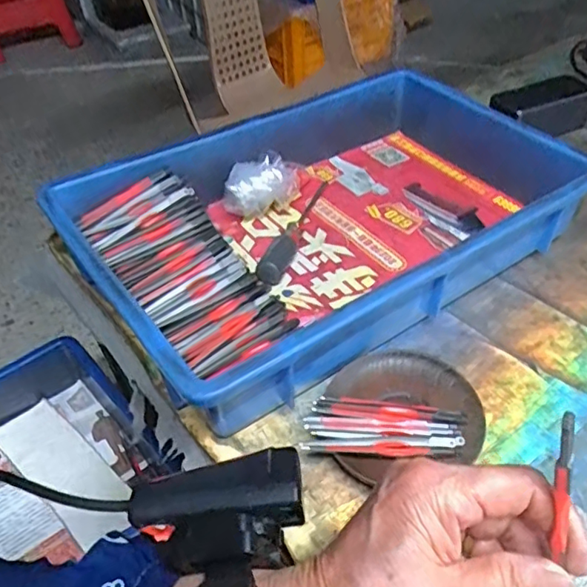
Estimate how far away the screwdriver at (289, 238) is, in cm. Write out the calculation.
Opposite edges: (324, 181), (263, 284)
True size across the line of sight ≈ 11.7 cm
Size in pixels = √((324 − 263)² + (284 − 181)²) = 120 px
Focal length ≈ 560 px
Depth = focal length × true size ÷ size in pixels = 560 × 11.7 ÷ 120 = 54.6 cm
